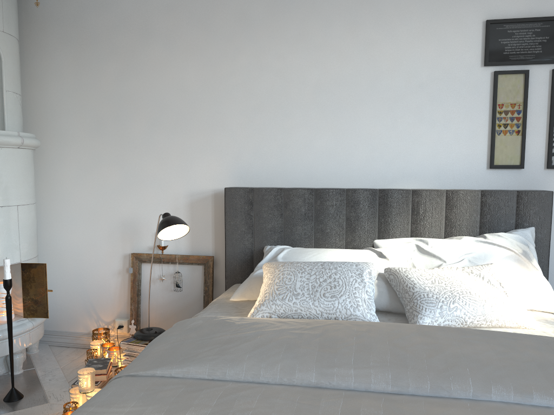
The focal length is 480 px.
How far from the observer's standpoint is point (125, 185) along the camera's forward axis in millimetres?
2961

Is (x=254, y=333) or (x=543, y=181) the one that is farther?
(x=543, y=181)

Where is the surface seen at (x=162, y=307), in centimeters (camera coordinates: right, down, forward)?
(-72, 57, 299)

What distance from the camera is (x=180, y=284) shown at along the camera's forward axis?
2.95 meters

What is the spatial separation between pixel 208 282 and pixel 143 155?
865 mm

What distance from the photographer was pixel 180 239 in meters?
2.92

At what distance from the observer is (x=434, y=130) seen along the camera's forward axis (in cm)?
258

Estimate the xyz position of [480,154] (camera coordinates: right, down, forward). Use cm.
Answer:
(108, -33, 255)

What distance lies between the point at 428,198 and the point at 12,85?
232 centimetres

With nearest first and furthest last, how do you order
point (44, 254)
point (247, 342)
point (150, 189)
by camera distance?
1. point (247, 342)
2. point (150, 189)
3. point (44, 254)

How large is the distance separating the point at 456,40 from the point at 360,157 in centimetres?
78

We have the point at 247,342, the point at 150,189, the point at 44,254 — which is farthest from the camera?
the point at 44,254

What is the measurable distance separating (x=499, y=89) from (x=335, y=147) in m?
0.89

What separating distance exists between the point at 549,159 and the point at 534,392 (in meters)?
1.62

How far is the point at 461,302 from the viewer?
6.05 ft

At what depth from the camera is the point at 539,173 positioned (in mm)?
2498

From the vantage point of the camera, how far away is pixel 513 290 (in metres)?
2.10

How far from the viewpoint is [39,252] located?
10.2 feet

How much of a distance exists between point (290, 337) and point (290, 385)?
20cm

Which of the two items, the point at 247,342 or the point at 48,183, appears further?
the point at 48,183

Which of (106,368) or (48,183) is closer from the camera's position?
(106,368)

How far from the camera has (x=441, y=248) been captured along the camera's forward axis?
2.34 meters

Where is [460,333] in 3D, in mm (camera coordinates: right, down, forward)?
(609, 388, 1591)
